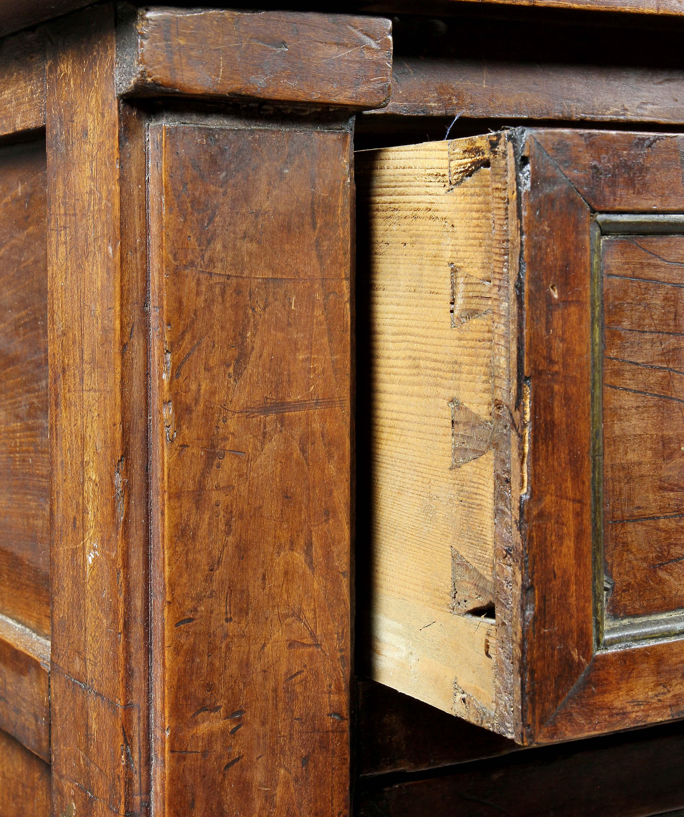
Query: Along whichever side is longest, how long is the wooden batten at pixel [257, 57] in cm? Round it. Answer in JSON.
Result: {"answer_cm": 9}
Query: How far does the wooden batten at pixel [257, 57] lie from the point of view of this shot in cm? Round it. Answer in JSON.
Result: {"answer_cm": 48}
